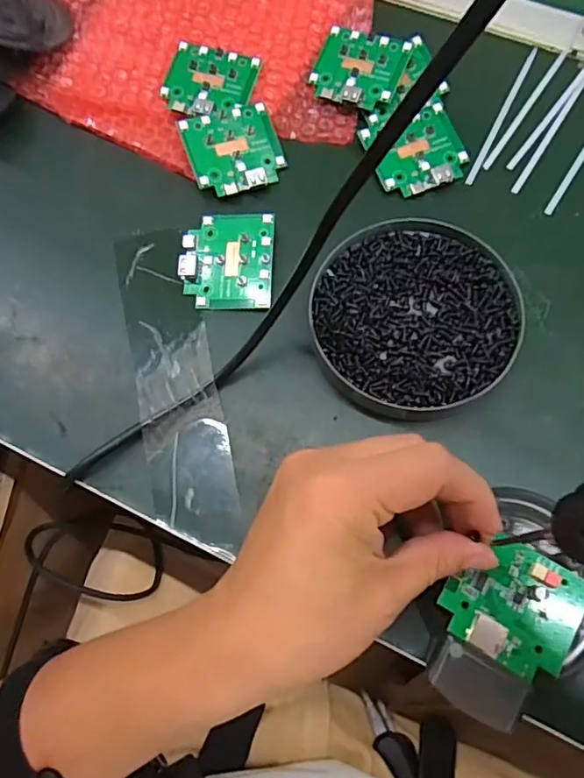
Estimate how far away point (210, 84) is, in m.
0.365
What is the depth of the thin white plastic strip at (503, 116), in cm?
37.5
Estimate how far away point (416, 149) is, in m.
0.354
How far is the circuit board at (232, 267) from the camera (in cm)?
33.5
